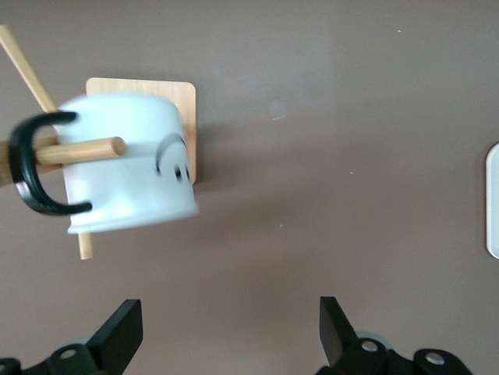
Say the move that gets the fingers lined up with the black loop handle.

11.0cm to the left / 8.3cm up

